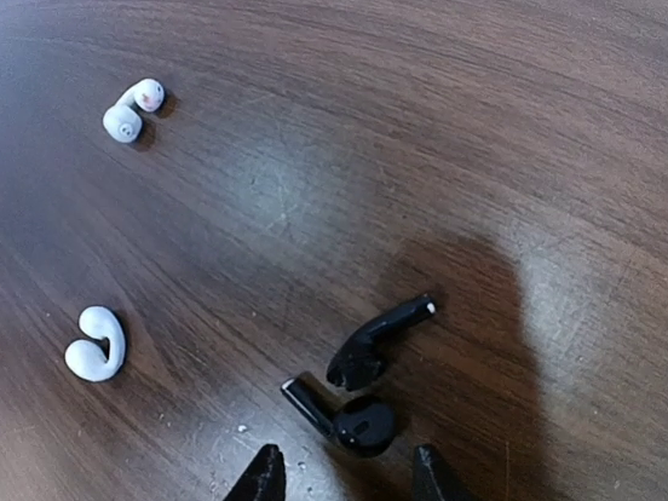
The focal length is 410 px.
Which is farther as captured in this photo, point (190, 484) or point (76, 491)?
point (76, 491)

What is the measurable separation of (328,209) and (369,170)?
16 millimetres

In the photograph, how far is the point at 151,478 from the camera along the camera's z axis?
0.125 m

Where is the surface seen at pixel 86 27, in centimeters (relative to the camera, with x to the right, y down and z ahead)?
(-15.3, -13.7, 19.6)

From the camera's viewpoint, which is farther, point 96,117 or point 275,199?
point 96,117

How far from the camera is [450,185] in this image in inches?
4.13

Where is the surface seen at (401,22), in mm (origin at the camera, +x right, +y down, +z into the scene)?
(22, -74, 118)

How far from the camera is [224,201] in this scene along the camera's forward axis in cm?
13.0

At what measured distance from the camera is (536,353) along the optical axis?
9.0 cm

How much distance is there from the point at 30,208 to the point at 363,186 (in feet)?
0.606

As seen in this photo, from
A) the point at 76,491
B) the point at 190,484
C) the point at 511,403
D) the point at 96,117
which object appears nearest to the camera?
the point at 511,403

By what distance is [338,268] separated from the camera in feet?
0.369

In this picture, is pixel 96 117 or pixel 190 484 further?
pixel 96 117

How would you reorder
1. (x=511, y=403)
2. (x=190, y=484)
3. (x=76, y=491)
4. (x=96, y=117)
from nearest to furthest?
1. (x=511, y=403)
2. (x=190, y=484)
3. (x=76, y=491)
4. (x=96, y=117)

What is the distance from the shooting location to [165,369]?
0.129m

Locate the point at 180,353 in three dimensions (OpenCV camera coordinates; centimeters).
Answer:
(-5.1, 3.4, 12.7)

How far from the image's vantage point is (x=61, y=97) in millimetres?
188

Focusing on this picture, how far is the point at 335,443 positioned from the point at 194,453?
2.02 inches

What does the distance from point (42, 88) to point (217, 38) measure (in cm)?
14.9

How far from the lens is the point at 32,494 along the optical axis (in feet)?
0.502

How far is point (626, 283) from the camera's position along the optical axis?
8.4 cm

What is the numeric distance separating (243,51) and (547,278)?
128mm

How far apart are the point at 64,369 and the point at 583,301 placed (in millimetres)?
195
